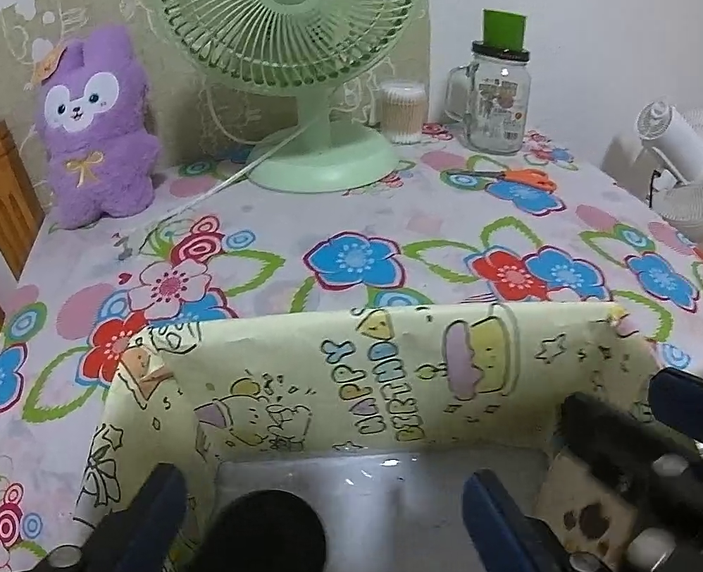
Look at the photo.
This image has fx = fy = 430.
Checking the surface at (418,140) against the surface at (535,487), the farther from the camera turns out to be the surface at (418,140).
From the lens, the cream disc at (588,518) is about 13.3 cm away.
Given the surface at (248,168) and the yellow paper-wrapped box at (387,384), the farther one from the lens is the surface at (248,168).
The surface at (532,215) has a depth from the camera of 39.6 cm.
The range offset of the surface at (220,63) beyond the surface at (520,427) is 13.1 cm.
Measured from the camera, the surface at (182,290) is 31.5 cm away.
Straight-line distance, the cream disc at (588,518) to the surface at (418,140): 49.0 cm.
